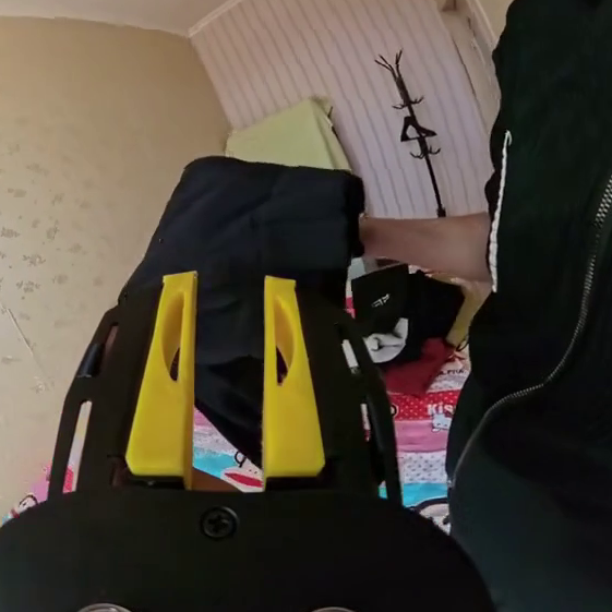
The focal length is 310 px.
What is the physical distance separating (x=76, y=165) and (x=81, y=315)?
0.882 m

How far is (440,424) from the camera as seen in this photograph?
963 mm

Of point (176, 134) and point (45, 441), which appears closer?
point (45, 441)

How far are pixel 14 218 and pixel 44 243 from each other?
0.209m

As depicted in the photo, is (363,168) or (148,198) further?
(363,168)

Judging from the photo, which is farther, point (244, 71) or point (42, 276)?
point (244, 71)

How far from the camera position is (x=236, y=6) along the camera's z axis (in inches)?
74.06

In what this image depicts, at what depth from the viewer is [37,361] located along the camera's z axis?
3.664ft

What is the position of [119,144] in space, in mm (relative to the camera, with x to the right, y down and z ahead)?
(-1152, -1037, 1538)

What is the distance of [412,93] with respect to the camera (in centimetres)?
191.9

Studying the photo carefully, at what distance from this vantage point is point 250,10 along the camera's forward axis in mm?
1886

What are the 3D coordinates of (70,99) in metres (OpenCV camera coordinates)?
(-1.357, -1.252, 1.203)

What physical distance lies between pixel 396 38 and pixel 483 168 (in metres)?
1.151

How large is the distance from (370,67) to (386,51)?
183 millimetres

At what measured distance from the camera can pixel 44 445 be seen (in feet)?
3.590

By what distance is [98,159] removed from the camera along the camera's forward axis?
4.650 ft

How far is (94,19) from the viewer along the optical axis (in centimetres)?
123.1

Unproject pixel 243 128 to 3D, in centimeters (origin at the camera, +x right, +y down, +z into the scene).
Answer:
(-51.3, -163.4, 249.9)

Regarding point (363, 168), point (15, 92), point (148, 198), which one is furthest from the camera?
point (363, 168)

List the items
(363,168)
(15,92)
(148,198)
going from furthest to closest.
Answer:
(363,168)
(148,198)
(15,92)

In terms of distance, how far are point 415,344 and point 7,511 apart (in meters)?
2.056

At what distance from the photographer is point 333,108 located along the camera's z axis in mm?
2207

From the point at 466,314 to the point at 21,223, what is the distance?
6.958ft
